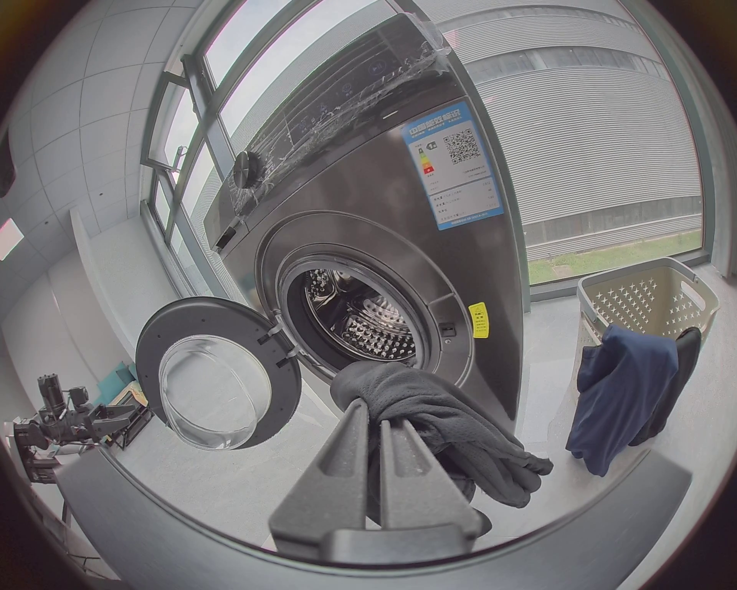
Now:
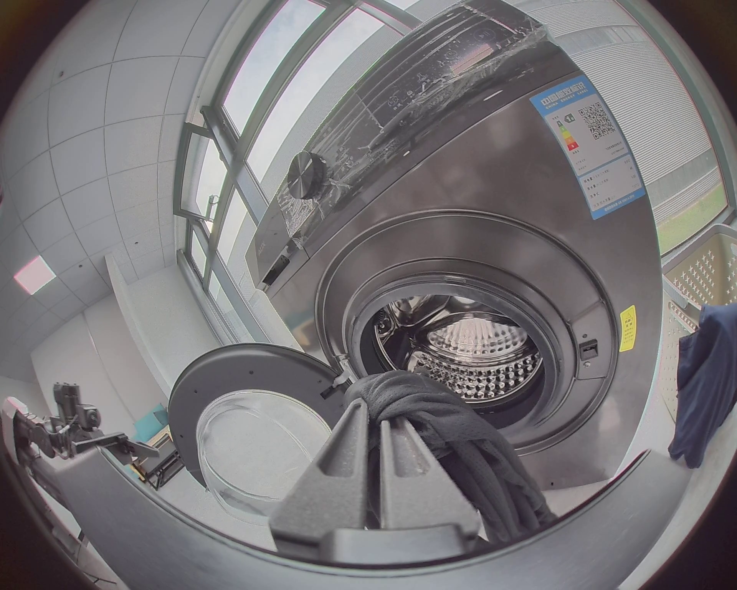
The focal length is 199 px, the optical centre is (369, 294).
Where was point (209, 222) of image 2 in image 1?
[175, 173]
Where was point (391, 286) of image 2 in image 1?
[302, 260]
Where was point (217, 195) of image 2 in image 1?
[186, 146]
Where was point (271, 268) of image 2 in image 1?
[223, 235]
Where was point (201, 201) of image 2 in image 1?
[169, 151]
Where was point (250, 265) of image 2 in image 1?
[208, 228]
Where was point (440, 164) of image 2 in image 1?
[330, 177]
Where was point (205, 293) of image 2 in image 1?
[167, 246]
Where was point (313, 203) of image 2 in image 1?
[250, 192]
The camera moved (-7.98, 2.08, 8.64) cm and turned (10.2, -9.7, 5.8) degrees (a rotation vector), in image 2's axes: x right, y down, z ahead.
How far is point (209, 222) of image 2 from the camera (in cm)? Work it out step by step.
In image 1: (175, 173)
Lens distortion: too large to triangulate
Depth ≈ 202.9 cm
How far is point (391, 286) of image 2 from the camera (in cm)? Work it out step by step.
In image 1: (302, 260)
Lens distortion: small
With the camera's turn undone = (302, 260) rotated by (-10.2, 9.7, -5.8) degrees = (337, 301)
Parallax in x = 337 − 391 = -54 px
Pixels from centre = 337 − 369 = -32 px
Depth = (focal length × move right − pixels from centre × move ahead) / parallax = (199 × (-7.98) − (-32) × 8.64) / (-54) = (-1588.02 − (-276.48)) / (-54) = -1311.54 / (-54) = 24.3 cm
